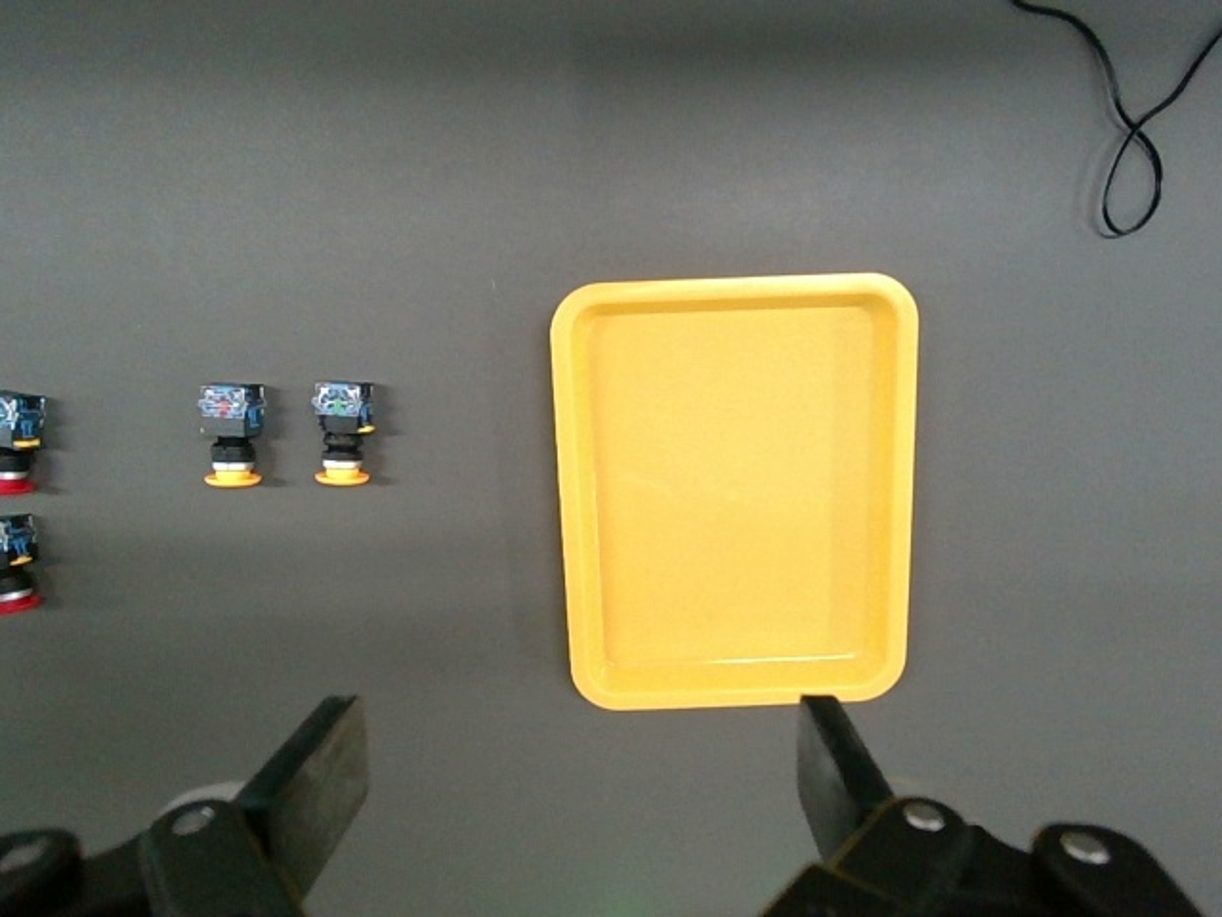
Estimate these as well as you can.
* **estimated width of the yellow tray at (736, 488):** 10 inches
